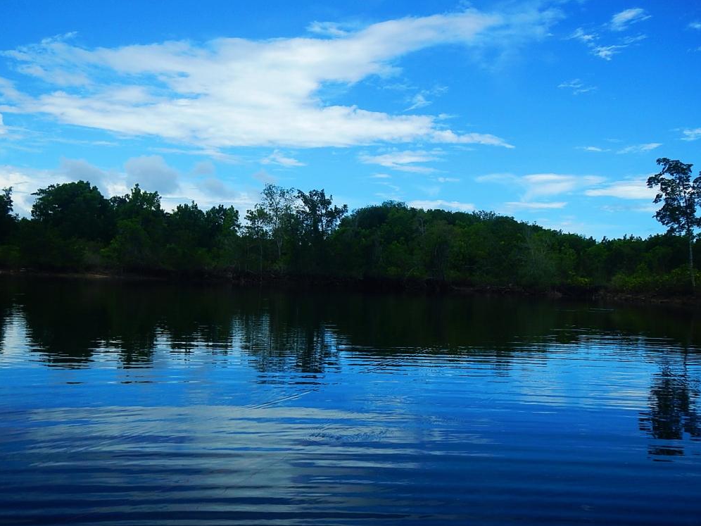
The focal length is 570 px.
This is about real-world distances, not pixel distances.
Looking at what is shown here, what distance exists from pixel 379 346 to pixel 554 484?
1429cm

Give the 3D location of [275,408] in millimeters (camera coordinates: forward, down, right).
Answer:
(11261, 2889, -1485)

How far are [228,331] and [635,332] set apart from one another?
71.2 ft

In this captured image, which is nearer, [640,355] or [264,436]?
[264,436]

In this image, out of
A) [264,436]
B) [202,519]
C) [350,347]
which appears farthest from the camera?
[350,347]

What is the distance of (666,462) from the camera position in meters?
8.46

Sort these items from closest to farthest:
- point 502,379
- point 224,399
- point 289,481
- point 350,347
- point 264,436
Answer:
point 289,481 < point 264,436 < point 224,399 < point 502,379 < point 350,347

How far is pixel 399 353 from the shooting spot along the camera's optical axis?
19984 mm

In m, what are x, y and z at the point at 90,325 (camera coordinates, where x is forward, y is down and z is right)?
(24.26, 2.68, -11.10)

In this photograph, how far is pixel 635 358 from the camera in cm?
2048

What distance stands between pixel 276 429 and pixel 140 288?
185ft

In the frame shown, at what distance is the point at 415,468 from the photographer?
7889mm

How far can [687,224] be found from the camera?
69119 mm

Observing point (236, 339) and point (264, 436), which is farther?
point (236, 339)

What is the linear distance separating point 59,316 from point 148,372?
1550cm

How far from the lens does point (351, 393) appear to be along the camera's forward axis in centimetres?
1298

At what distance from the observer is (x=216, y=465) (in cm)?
778

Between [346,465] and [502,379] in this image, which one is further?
[502,379]

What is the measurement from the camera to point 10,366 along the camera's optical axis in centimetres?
1455

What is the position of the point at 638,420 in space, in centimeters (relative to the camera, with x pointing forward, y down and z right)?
(1107, 307, 560)

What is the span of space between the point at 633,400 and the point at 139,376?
38.6 ft

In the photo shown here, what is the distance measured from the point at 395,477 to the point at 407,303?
158ft

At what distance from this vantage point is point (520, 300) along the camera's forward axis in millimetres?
70960
